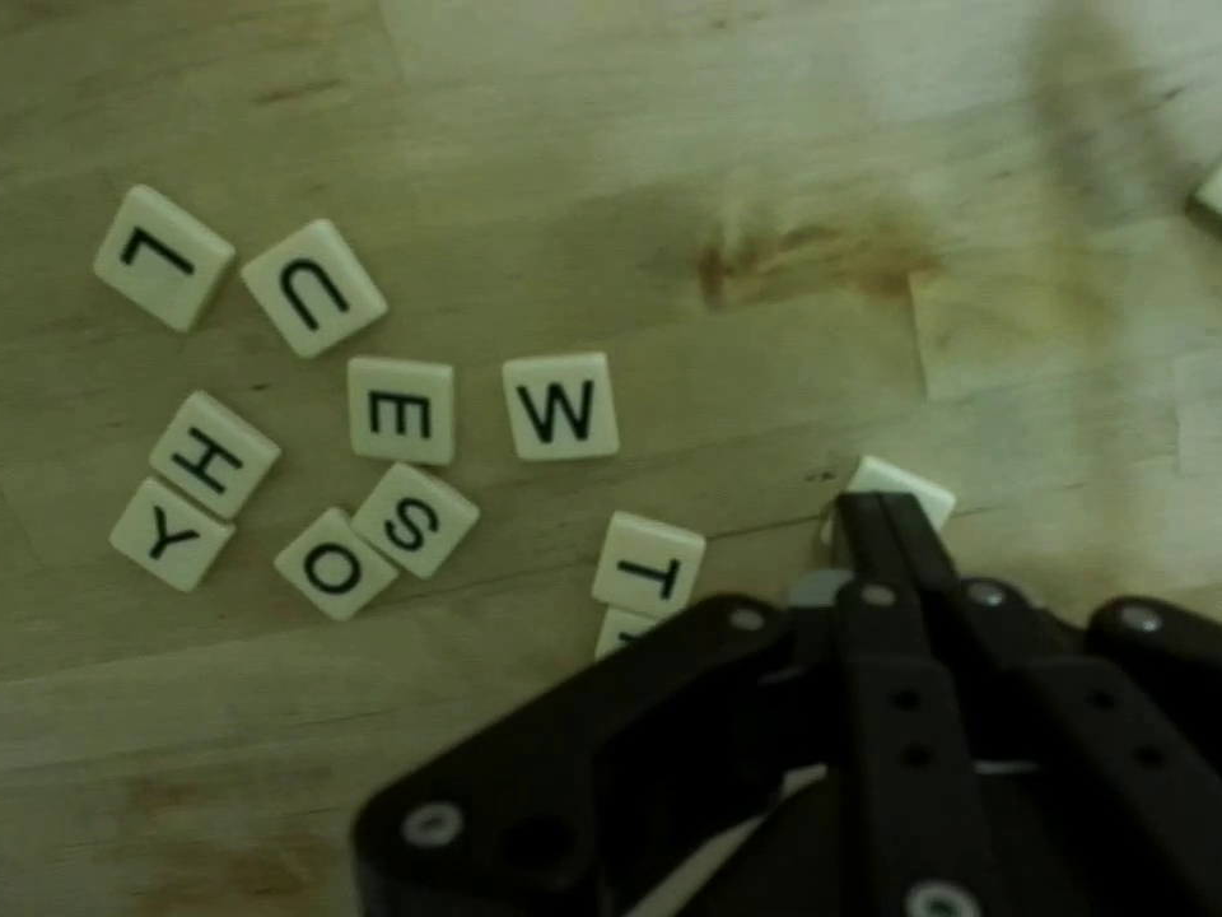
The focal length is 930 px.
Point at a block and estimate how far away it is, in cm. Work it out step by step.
Location: (910, 482)
Edges: (856, 469), (949, 515)
Size in pixels = √((949 - 856)² + (515 - 469)²) = 104 px
Real size ≈ 2.0 cm
Distance from the camera = focal length × real size / size in pixels = 930 × 2.0 / 104 = 17.9 cm
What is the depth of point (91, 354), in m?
0.175
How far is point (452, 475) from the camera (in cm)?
17.8
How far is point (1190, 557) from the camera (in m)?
0.173
